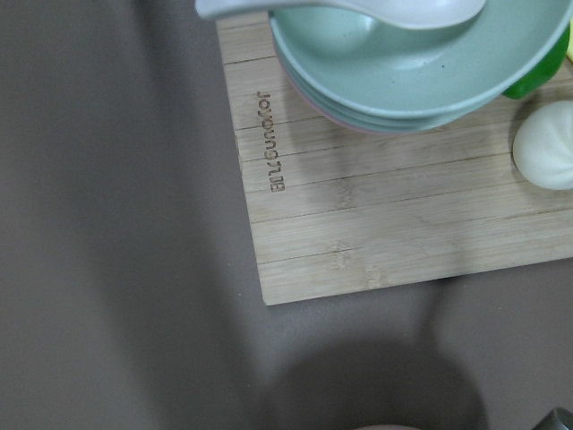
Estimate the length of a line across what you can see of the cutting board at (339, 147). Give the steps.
Actual size ≈ 20.4 cm
Endpoints: (240, 163), (524, 118)
Size in the image = √((524 - 240)² + (163 - 118)²) = 288 px
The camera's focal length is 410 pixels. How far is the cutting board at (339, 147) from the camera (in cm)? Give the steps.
Depth = focal length · actual size / size in the image = 410 · 20.4 / 288 = 29.0 cm
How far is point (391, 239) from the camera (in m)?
0.303
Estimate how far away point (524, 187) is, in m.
0.300
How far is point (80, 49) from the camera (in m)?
0.297
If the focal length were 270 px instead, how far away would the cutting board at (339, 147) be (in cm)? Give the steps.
Depth = focal length · actual size / size in the image = 270 · 20.4 / 288 = 19.1 cm
